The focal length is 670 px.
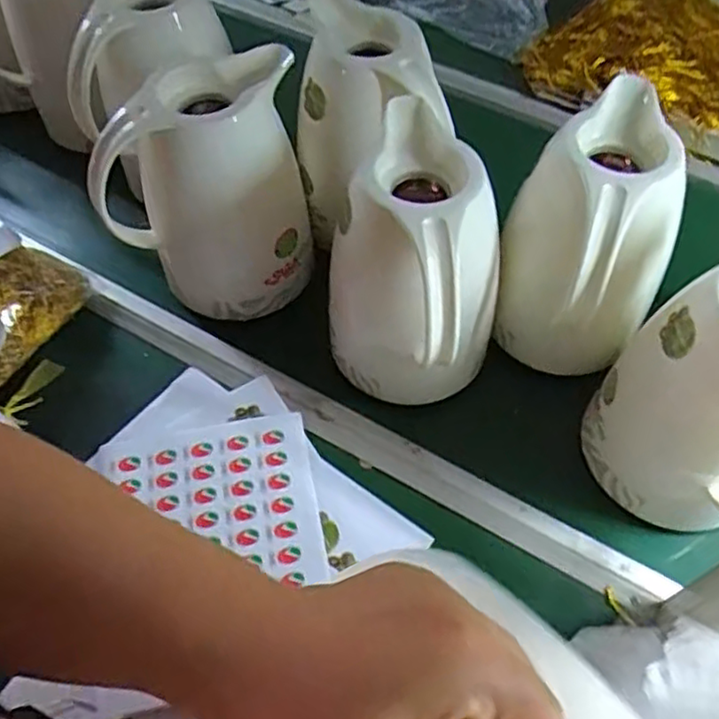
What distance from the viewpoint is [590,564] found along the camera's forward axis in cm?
57.4

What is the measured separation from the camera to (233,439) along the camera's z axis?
2.085ft

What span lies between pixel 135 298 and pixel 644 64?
27.35 inches

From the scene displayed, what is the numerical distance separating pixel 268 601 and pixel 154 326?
0.53 metres

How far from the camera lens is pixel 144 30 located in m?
0.65

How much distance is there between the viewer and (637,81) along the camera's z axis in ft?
1.86

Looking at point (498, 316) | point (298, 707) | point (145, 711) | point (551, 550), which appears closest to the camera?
point (298, 707)

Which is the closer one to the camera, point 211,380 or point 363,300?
point 363,300

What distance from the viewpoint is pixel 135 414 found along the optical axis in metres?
0.66

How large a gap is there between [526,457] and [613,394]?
0.12 m

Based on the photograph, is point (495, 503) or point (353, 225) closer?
point (353, 225)

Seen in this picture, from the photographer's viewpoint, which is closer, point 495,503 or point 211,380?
point 495,503

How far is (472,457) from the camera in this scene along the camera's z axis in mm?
657

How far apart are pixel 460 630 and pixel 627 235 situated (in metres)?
0.38

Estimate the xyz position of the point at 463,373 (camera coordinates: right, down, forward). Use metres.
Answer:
(0.098, 0.013, 0.631)

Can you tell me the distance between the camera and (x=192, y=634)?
0.23 metres

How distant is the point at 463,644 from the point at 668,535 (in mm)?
478

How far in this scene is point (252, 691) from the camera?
0.692 feet

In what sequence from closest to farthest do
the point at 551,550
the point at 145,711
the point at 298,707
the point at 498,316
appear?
the point at 298,707 → the point at 145,711 → the point at 551,550 → the point at 498,316

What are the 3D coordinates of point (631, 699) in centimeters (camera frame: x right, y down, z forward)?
(20.5, 25.6, 50.6)

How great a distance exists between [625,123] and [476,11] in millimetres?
517

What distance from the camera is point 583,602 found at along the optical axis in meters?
0.57

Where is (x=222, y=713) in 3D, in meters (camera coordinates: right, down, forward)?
(-0.043, 0.112, 0.216)
